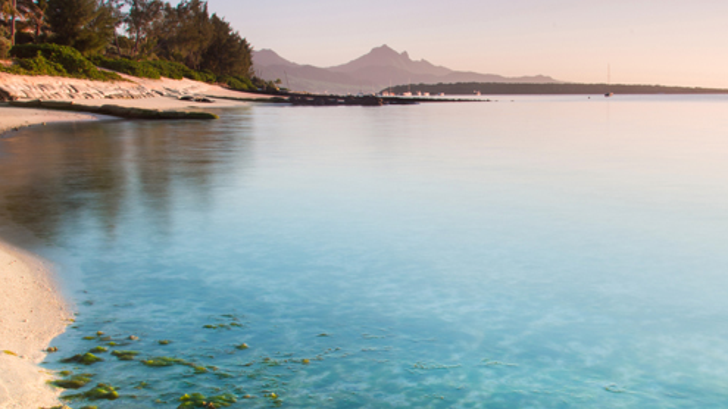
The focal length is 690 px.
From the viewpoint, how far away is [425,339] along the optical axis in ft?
20.3

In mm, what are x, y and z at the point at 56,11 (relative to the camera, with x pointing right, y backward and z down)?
(-25373, -61419, -16332)

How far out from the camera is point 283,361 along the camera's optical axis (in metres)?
5.62

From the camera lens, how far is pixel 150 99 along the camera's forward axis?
57.4 metres

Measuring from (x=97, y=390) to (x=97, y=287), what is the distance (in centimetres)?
292

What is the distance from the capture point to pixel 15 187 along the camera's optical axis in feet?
45.8

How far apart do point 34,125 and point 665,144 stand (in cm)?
2608

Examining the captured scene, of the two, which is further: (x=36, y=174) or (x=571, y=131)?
(x=571, y=131)

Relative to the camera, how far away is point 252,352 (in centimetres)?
583

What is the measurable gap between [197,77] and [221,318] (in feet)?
256

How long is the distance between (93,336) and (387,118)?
47.6 meters

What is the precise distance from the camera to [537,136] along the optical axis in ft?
115

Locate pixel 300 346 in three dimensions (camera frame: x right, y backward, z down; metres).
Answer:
(-0.50, -5.96, 1.18)

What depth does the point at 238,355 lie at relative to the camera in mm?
5761

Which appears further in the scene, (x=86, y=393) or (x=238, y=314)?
(x=238, y=314)

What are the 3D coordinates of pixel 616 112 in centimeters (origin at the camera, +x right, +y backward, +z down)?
(2805, -7309, -1015)

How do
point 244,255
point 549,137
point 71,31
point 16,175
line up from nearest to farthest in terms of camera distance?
point 244,255
point 16,175
point 549,137
point 71,31

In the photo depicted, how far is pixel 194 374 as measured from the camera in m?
5.34

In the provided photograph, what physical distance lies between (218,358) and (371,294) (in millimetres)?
2279

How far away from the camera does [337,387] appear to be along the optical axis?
5078mm

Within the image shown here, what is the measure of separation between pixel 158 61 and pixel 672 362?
7752 cm

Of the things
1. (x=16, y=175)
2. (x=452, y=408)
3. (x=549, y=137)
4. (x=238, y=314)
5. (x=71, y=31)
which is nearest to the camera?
(x=452, y=408)

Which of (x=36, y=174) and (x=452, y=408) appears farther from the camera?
(x=36, y=174)
